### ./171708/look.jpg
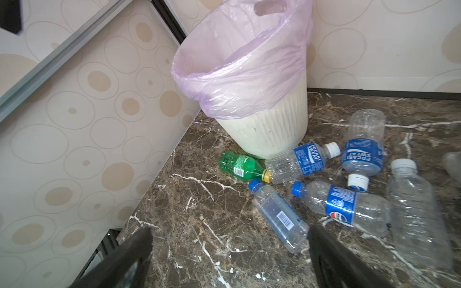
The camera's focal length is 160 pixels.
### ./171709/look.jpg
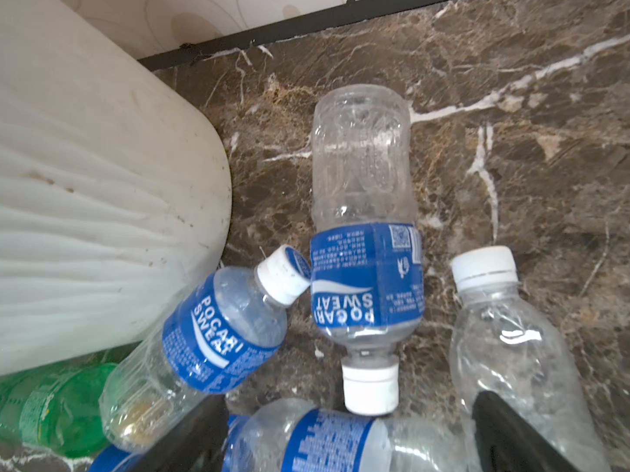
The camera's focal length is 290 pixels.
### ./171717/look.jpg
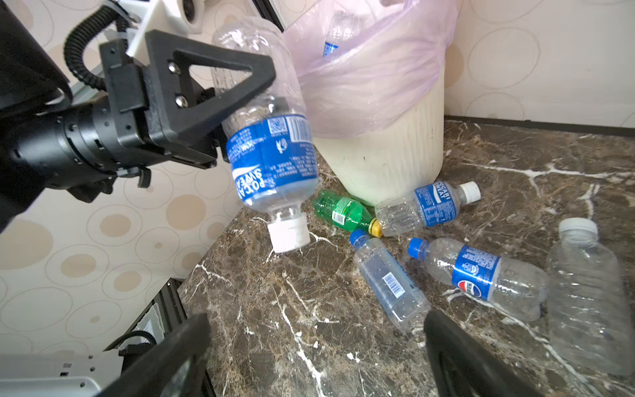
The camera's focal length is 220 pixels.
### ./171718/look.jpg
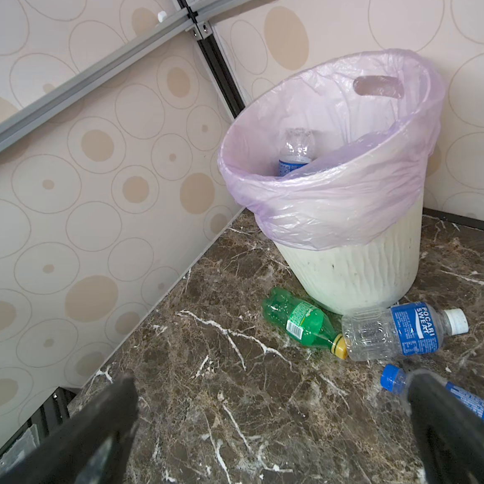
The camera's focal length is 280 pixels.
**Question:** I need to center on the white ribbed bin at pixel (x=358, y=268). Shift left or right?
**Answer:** right

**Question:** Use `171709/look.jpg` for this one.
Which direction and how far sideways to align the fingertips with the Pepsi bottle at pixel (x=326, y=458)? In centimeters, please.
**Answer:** left: 1.1 cm

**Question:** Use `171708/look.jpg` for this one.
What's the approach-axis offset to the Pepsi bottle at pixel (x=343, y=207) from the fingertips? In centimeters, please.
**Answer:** 14.4 cm

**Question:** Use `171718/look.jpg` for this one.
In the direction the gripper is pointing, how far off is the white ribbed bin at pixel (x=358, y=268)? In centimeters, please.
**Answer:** 25.0 cm

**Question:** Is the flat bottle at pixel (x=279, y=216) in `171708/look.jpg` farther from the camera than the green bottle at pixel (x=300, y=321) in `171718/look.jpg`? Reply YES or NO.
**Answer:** NO

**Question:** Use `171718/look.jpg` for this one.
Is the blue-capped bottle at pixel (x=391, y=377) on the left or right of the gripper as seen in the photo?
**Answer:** right

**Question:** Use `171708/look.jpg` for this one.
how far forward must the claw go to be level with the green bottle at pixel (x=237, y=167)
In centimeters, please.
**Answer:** 29.3 cm

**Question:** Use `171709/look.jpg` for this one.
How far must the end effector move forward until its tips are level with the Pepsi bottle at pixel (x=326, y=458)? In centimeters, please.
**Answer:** 2.3 cm

